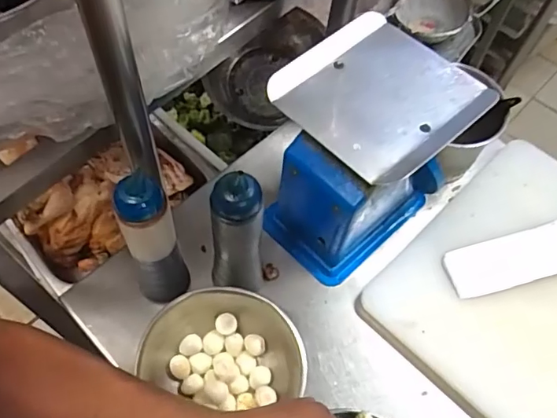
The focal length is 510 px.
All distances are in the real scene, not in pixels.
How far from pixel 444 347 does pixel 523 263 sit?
0.503 feet

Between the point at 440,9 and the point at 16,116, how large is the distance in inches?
40.27

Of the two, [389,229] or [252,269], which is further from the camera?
[389,229]

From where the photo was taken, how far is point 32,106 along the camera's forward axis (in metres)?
0.427

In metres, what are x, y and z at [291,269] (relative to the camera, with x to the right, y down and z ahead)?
(0.015, 0.079, 0.646)

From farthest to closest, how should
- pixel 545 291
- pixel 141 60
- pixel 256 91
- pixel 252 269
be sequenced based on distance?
pixel 256 91 → pixel 545 291 → pixel 252 269 → pixel 141 60

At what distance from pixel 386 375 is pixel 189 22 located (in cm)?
43.6

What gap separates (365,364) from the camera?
593 mm

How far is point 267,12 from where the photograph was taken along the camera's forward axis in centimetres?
59.9

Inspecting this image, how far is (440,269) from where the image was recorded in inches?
25.32

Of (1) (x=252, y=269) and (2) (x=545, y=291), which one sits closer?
(1) (x=252, y=269)

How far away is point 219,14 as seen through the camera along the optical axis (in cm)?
52.7

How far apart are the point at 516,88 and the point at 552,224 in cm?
135.7

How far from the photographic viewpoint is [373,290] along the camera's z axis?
63.1 cm

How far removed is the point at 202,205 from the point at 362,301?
9.76 inches

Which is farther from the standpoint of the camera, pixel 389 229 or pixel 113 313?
pixel 389 229

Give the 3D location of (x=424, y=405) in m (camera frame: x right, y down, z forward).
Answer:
(0.161, 0.221, 0.571)

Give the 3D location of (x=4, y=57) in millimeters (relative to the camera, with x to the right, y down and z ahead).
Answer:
(-209, -114, 377)

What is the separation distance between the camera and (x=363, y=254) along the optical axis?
25.74 inches

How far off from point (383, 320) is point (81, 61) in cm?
43.1

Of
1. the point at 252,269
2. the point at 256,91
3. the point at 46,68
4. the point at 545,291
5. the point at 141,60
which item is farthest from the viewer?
the point at 256,91

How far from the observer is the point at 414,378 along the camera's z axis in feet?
1.921

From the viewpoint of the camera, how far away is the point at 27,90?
0.410 m
